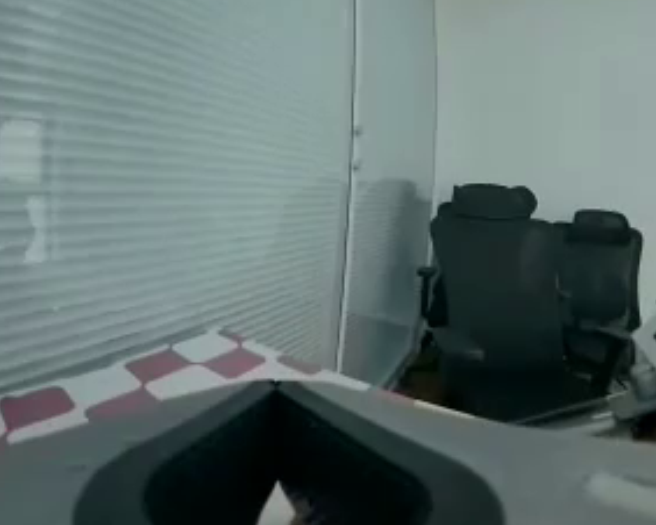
1. Camera-to-surface at (x=198, y=131) range? I need it in meters. Round it. Number only.
0.5
2. Estimate the camera's range to the surface at (x=331, y=191). I need it in meters. Round it. Number only.
0.9
3. What's the distance from my viewpoint to the surface at (x=492, y=375)? I need it in meters. Round it. Number only.
1.2
4. Checking: how far is the surface at (x=422, y=119) from my camera right now? I need it in meters. Round it. Number only.
1.6
5. Please report the distance between the lens and the surface at (x=408, y=54). I need it in meters. Round it. Number only.
1.3
6. camera to the surface at (x=492, y=205) distance pls
I need it in meters. Round it. Number only.
1.3
7. does the camera sit more than 1 m from the surface at (x=415, y=293)
Write 1 for yes and 0 for no.
1
8. how far is the surface at (x=331, y=191) from the surface at (x=492, y=375) in real life
I need it in meters. Round it. Number only.
0.9
